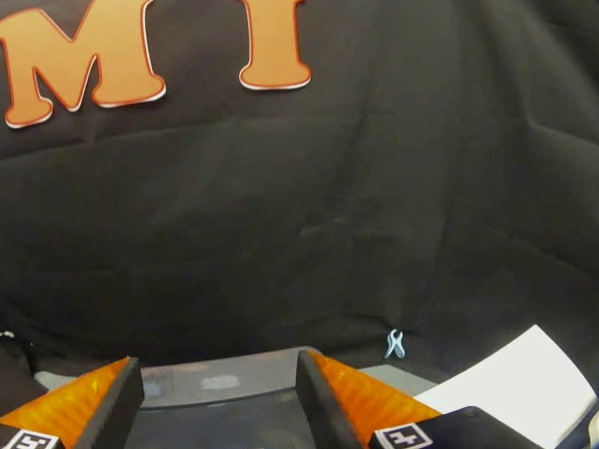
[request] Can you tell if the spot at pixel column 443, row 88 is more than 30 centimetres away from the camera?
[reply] Yes.
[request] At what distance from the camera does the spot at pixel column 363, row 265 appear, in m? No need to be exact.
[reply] Around 0.94 metres.
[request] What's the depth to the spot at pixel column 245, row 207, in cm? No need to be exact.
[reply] Around 76 centimetres.
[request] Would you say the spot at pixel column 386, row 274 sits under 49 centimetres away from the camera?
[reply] No.
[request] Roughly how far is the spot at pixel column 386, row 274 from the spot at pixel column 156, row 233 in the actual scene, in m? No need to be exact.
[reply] Around 0.69 metres.
